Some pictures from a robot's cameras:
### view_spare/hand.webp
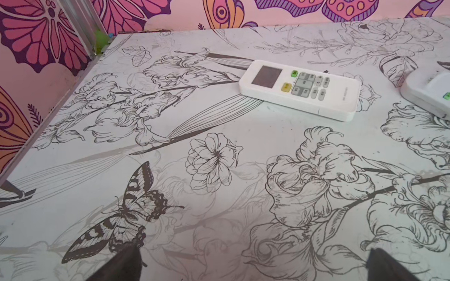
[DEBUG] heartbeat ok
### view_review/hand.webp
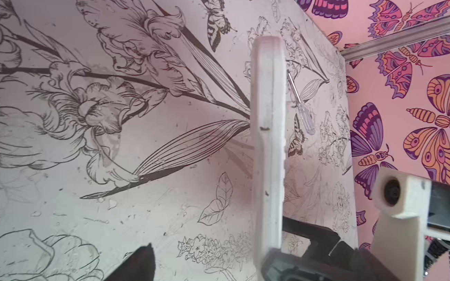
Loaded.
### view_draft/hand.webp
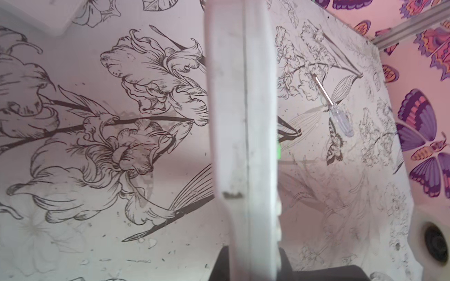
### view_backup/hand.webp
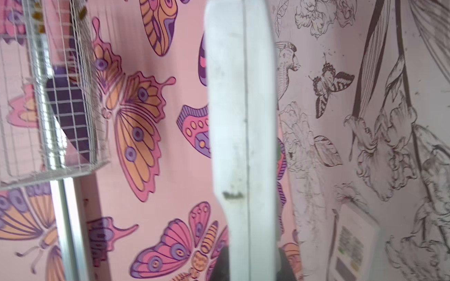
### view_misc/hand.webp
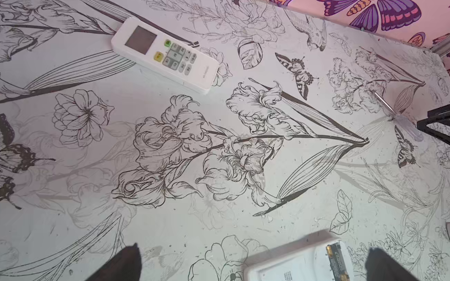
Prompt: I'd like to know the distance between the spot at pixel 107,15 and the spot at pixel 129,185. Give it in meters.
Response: Roughly 0.218 m.

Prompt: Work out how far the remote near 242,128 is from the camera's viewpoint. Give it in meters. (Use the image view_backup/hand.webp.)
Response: I'd say 0.058 m.

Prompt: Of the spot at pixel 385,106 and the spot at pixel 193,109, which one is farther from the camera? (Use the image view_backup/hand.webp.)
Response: That's the spot at pixel 193,109.

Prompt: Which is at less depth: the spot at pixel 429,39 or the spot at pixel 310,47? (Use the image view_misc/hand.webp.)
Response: Looks like the spot at pixel 310,47.

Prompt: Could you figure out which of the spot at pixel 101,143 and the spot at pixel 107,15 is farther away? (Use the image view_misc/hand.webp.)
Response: I'd go with the spot at pixel 107,15.

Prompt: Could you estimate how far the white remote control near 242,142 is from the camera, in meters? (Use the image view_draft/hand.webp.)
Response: Maybe 0.059 m.

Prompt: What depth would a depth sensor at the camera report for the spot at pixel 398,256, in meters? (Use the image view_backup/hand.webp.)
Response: 0.261 m, roughly.

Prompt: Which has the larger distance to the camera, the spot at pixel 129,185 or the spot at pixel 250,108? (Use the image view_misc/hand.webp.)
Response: Farther: the spot at pixel 250,108

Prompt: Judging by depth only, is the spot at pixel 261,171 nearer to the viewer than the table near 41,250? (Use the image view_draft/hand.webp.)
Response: yep

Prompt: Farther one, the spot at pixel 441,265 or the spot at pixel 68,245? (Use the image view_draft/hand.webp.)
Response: The spot at pixel 68,245, I'd say.

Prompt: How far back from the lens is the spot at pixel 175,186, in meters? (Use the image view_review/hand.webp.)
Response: Roughly 0.254 m.

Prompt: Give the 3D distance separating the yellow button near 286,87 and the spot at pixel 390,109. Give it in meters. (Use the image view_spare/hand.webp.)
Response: I get 0.115 m.

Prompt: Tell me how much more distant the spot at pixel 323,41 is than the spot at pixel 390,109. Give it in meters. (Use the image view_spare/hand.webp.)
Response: Estimated 0.096 m.

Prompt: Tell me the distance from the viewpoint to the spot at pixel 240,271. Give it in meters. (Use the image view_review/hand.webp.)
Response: 0.310 m from the camera.

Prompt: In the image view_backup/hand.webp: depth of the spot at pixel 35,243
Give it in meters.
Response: 0.418 m, roughly.

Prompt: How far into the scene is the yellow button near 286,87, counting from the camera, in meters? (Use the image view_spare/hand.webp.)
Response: I'd estimate 0.249 m.

